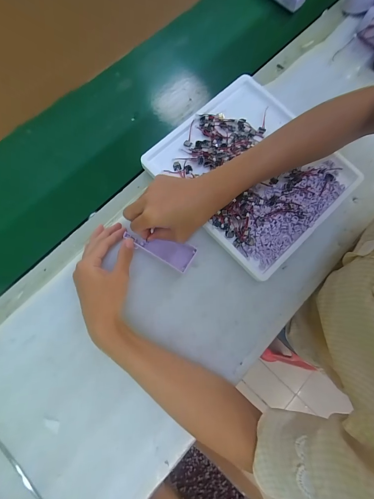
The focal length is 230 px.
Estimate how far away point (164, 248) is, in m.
0.340
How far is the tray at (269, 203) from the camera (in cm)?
38.6
